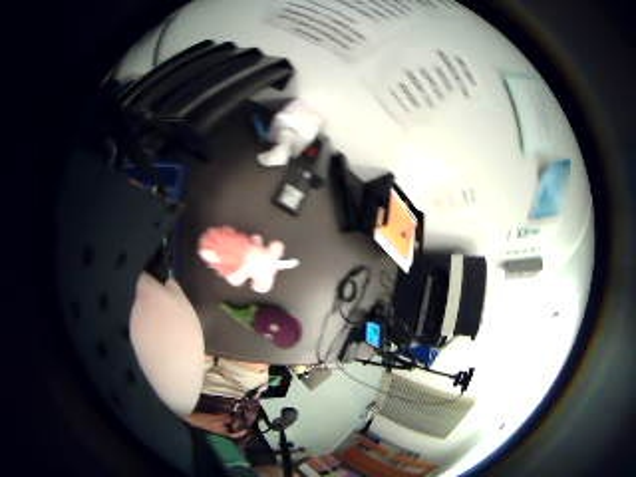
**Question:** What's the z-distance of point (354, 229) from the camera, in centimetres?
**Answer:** about 50.5 cm

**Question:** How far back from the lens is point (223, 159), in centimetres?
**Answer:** about 32.8 cm

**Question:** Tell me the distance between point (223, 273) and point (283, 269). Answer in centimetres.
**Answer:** about 17.0 cm

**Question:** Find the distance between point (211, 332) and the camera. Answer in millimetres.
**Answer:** about 258 mm

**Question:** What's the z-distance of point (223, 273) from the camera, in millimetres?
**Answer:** about 245 mm

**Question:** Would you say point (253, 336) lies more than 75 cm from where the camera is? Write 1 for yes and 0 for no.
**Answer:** 0

